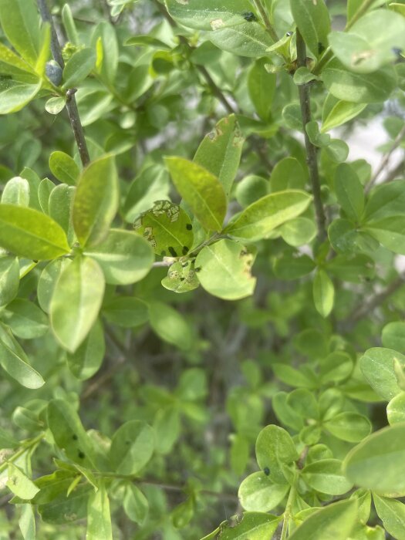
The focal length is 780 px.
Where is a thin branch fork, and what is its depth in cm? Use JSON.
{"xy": [308, 144], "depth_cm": 39.3}
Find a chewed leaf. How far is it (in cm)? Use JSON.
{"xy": [226, 270], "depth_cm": 32.7}
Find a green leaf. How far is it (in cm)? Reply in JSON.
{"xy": [76, 302], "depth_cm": 29.7}
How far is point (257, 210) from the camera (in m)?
0.338
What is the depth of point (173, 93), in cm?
52.1
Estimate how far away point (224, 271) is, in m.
0.328
